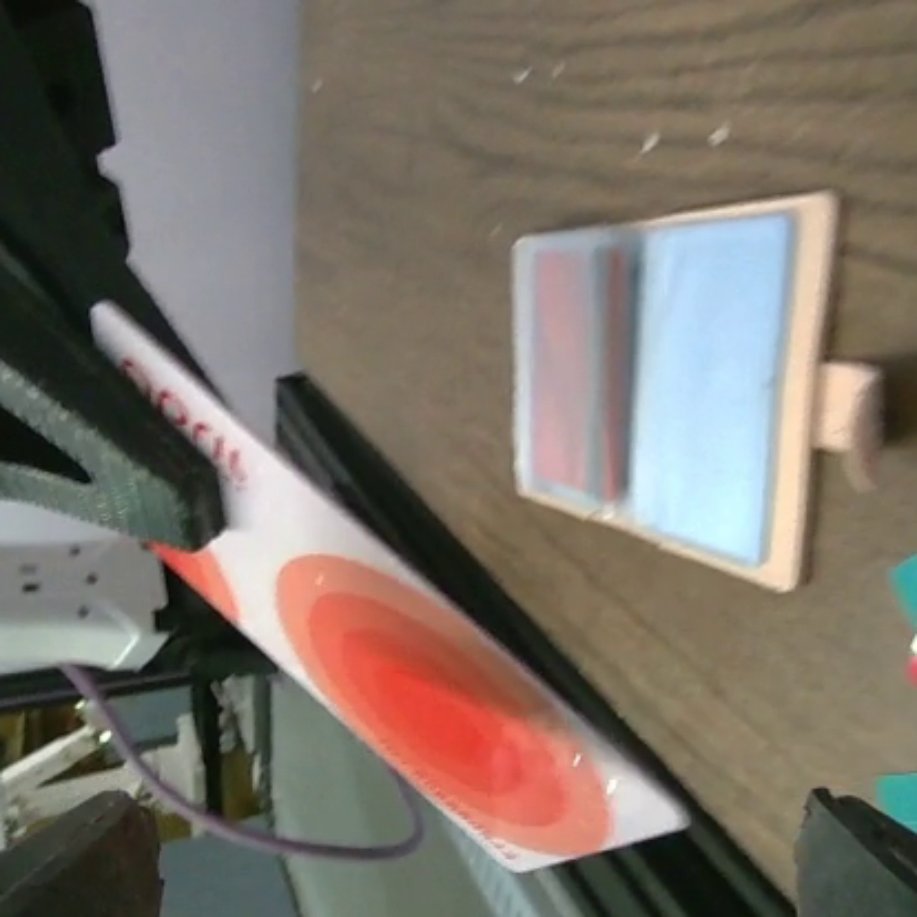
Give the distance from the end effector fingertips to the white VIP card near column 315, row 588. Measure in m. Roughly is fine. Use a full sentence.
The gap from the gripper tips to the white VIP card near column 315, row 588 is around 0.04 m.
